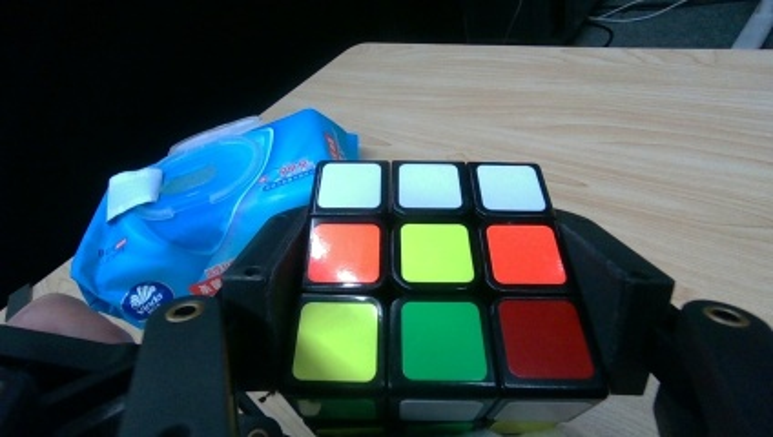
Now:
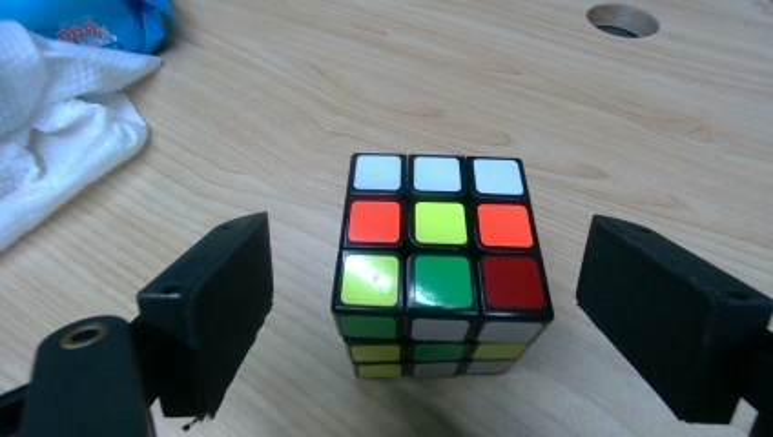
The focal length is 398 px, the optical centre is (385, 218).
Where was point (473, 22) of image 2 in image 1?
[686, 157]
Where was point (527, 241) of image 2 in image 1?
moved
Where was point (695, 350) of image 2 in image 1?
on the gripper
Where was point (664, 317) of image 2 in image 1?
on the gripper
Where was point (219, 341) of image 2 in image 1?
on the gripper
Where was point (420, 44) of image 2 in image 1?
[629, 195]
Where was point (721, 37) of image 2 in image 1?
out of view
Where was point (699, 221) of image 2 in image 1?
out of view
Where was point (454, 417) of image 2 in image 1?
out of view
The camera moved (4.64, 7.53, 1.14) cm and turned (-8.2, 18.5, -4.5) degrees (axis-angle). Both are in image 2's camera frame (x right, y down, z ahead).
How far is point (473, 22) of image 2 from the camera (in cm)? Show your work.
Match in image 1: (686, 157)
Lens distortion: small
Without the rotation = (686, 157) rotated by (8.2, -18.5, 4.5) degrees = (529, 128)
Parallax in y = 128 - 22 = 106 px
Pixels from centre = 128 - 218 = -90 px
Depth = (focal length * move down - pixels from centre * move ahead) / parallax = (398 * 7.53 - (-90) * 1.14) / 106 = (2996.94 - (-102.6)) / 106 = 3099.54 / 106 = 29.2 cm
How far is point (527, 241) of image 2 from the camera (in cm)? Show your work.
Match in image 1: it moved, so can't triangulate
Depth by eye ~ 10.9 cm
